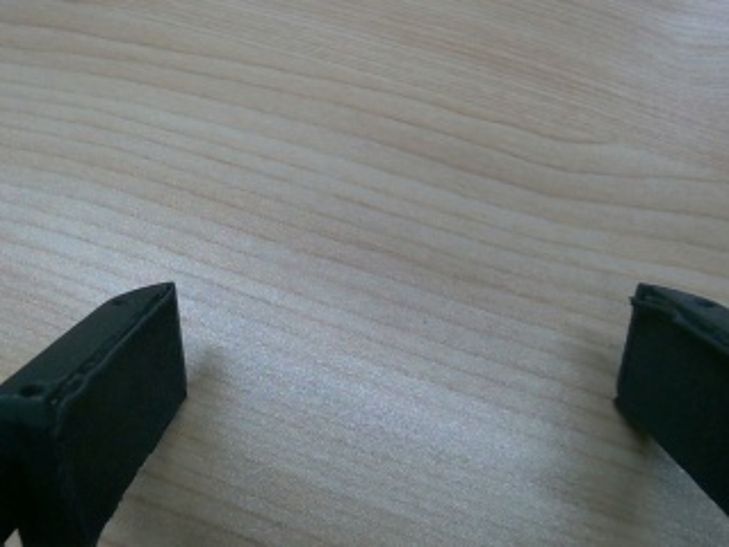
camera distance point (304, 162) minus point (336, 365): 2.3 cm
camera distance point (718, 58) minus point (582, 194): 2.2 cm
point (509, 231) range from camera: 11.6 cm
point (488, 320) z distance from camera: 10.7 cm
